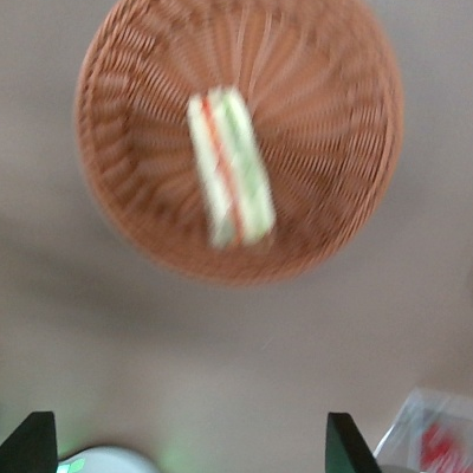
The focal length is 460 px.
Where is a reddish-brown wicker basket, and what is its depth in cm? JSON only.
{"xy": [303, 50], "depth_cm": 41.5}
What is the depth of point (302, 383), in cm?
60.8
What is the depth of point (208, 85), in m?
0.435
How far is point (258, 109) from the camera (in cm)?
44.3
